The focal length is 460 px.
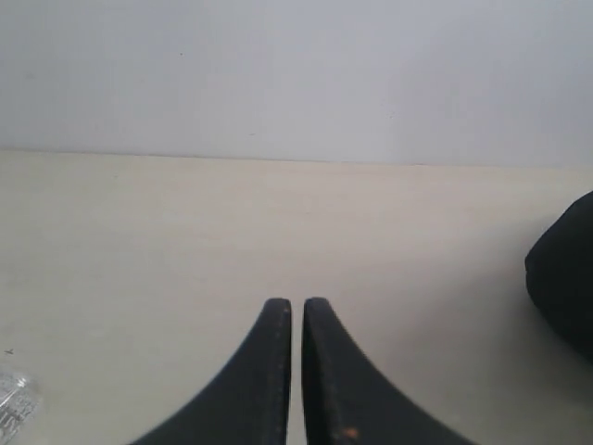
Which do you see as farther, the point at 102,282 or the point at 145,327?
the point at 102,282

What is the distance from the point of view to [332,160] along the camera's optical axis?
2.422 feet

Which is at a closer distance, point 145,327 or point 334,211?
point 145,327

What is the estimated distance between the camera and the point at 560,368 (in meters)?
0.422

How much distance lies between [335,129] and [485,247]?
28.0 cm

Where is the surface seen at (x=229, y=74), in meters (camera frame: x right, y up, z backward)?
(-0.095, 0.188, -0.664)

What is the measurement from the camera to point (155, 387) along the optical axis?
40.6cm

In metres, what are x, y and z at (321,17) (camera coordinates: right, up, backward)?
(0.035, 0.247, -0.606)

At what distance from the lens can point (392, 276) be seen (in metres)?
0.520

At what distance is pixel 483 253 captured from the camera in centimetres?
55.3

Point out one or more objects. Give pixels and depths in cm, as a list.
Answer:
- bottle (14, 398): 34.7 cm

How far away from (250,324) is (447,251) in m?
0.257

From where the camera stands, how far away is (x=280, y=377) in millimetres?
82

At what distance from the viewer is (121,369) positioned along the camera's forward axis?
422mm

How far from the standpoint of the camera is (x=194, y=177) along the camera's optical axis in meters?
0.699

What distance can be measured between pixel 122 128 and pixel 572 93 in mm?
668

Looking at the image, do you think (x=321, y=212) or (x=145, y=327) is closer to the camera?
(x=145, y=327)

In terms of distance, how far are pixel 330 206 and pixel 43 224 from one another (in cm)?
38.0
